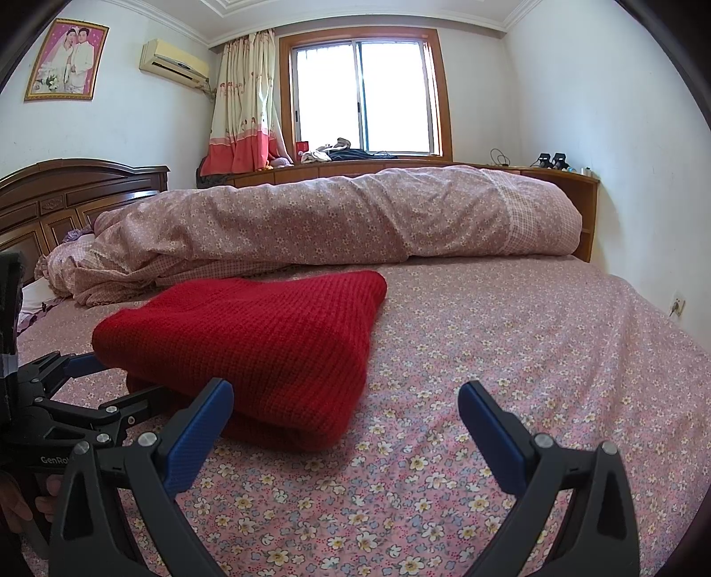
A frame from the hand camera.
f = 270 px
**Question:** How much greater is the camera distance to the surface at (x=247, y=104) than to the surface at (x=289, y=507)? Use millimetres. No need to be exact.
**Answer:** 1774

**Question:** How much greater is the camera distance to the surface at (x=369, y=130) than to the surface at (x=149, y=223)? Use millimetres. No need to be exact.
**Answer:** 1783

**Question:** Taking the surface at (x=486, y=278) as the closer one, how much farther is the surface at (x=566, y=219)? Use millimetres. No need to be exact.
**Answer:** 64

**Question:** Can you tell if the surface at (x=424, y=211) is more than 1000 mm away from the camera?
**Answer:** no

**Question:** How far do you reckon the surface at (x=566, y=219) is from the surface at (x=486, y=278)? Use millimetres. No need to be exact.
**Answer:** 344

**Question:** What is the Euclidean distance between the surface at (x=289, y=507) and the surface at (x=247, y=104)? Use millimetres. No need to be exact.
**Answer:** 2768

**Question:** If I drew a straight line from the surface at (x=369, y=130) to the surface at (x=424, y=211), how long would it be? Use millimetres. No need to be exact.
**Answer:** 2348

